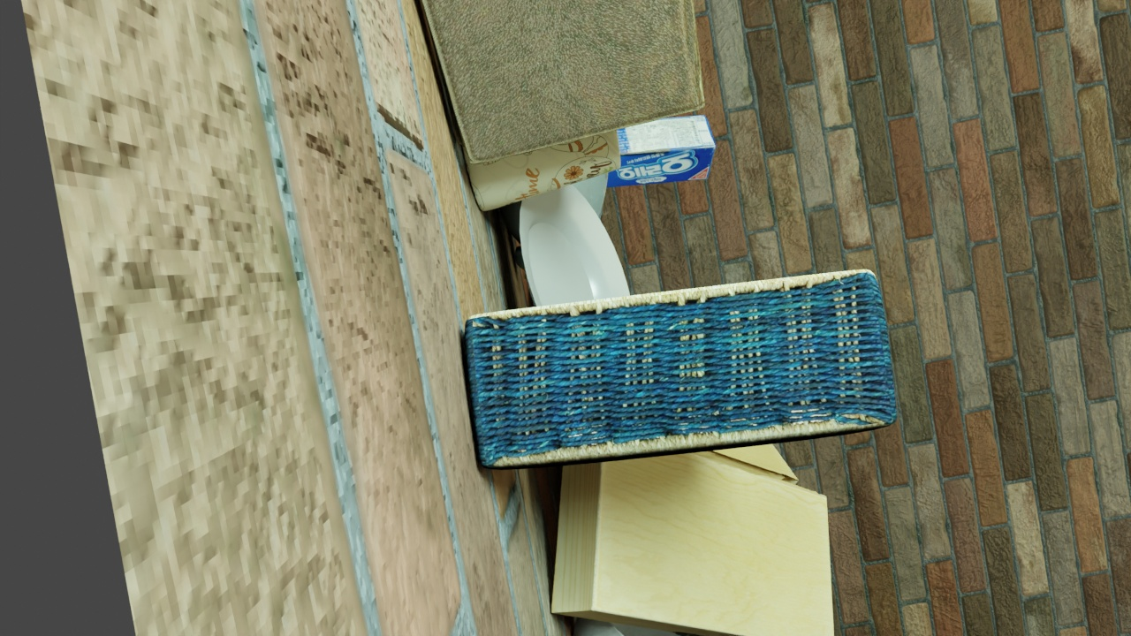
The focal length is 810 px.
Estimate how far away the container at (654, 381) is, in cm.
41.7
